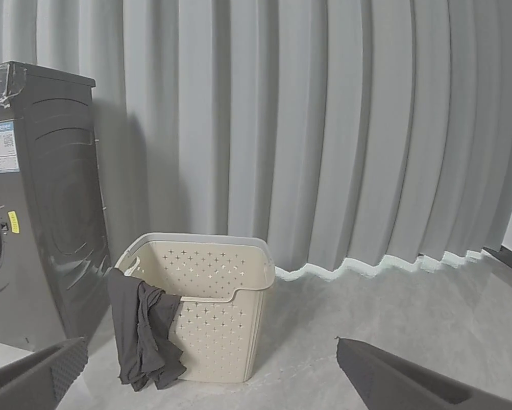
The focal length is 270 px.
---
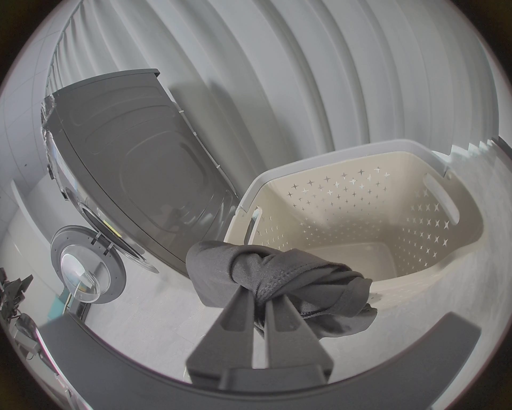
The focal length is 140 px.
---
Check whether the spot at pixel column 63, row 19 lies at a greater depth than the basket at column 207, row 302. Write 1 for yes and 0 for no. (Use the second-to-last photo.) 1
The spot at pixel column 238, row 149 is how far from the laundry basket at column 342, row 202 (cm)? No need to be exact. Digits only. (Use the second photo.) 53
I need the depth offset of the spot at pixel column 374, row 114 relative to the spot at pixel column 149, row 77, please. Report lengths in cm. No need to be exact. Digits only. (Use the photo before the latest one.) 21
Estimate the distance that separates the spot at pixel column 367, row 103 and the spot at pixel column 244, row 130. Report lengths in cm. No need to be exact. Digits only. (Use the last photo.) 54
